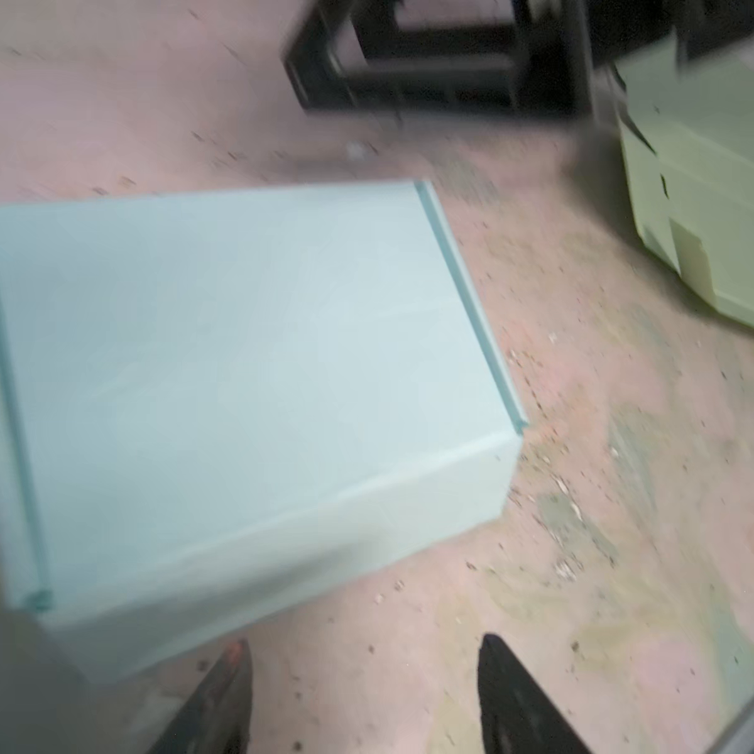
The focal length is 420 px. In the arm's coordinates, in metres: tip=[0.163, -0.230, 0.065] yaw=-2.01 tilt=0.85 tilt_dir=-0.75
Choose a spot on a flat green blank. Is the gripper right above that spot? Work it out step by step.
Flat green blank: at (741, 261)
Where the gripper would land: (300, 626)
Gap right in the image ≈ 0.312 m
Gap up in the image ≈ 0.211 m
Image right, in the arm's axes = (cos(yaw), sin(yaw)) = (cos(-2.01), sin(-2.01)) = (-0.425, -0.905)
Image up, in the arm's axes = (-sin(yaw), cos(yaw)) = (0.905, -0.425)
Move = gap right × image right + gap up × image up = 0.312 × (-0.425, -0.905) + 0.211 × (0.905, -0.425) = (0.058, -0.372) m
New position = tip + move = (0.163, -0.230) + (0.058, -0.372) = (0.221, -0.602) m
Length of the move = √(0.058² + (-0.372)²) = 0.376 m
Lined up (within 0.02 m)? 0.376 ≥ 0.02, so no
